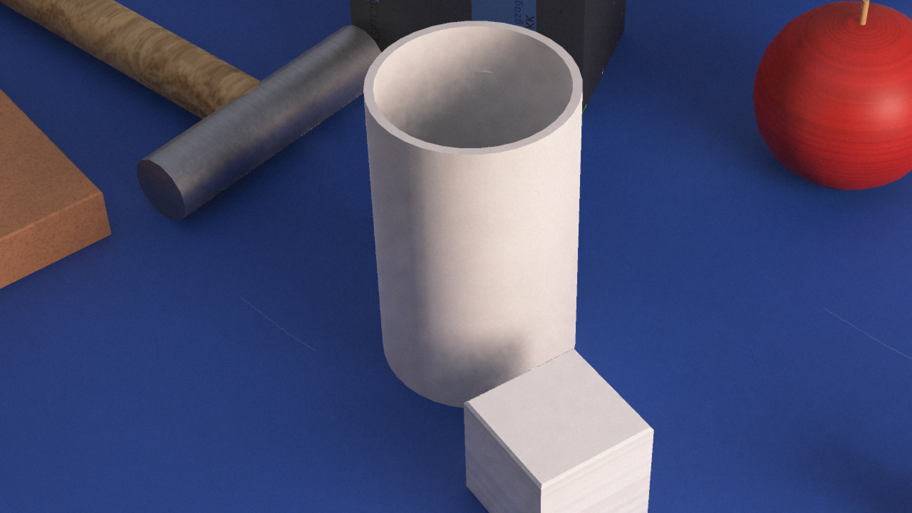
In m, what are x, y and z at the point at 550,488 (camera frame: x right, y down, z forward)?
(0.028, 0.068, 0.520)

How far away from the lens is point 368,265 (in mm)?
649

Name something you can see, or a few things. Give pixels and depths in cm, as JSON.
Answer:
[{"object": "hammer", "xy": [211, 94], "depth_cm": 69.2}, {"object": "cube", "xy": [557, 444], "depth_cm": 52.9}]

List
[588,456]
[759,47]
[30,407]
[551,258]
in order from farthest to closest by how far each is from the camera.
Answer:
[759,47] → [30,407] → [551,258] → [588,456]

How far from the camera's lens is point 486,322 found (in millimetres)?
568

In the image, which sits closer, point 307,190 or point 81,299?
point 81,299

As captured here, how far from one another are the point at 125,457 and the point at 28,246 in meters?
0.101

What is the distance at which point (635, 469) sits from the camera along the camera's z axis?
0.541 metres

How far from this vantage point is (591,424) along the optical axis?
1.753 feet

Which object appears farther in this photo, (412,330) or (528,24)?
(528,24)

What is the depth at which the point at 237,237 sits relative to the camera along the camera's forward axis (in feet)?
2.173

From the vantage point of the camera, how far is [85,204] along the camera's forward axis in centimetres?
64.8

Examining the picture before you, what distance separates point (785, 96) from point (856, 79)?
1.06 inches

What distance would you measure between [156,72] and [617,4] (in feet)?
0.624

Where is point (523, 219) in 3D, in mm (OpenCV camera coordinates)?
(21, -12, 542)

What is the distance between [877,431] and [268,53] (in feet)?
1.013

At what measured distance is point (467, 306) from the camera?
56.3cm

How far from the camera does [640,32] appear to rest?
0.751 m
